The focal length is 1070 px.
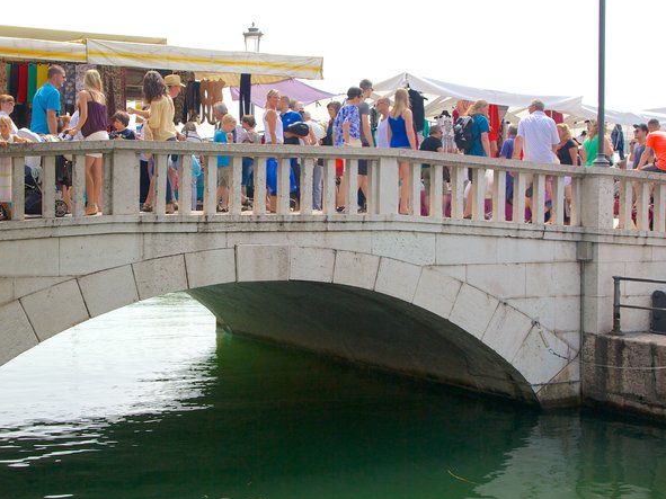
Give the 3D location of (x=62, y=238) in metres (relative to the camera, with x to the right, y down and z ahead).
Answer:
(-2.20, -0.09, 8.57)

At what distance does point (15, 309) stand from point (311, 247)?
297cm

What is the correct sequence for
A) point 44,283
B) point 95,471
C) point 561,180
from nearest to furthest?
point 44,283
point 95,471
point 561,180

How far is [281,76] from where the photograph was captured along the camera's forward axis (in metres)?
12.7

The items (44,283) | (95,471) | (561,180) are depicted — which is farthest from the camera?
(561,180)

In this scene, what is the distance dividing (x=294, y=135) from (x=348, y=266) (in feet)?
5.86

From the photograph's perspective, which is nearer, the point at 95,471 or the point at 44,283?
the point at 44,283

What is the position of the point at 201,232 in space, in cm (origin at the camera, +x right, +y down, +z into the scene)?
(-117, -15, 940)

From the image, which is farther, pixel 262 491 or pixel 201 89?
pixel 201 89

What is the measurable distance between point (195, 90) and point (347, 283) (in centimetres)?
423

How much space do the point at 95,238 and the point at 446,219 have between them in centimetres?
390

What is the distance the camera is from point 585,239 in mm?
12285

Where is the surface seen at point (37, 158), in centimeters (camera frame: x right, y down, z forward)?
(-272, -84, 967)

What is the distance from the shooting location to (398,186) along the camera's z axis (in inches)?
423

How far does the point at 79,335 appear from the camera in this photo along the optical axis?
64.0 ft

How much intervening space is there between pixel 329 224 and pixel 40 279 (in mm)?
2937

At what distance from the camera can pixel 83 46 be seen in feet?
36.4

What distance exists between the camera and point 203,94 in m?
13.6

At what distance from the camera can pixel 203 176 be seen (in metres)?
9.97

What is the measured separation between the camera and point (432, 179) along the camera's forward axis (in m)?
11.1

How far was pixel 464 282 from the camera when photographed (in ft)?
37.3

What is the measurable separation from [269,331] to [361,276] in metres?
7.53
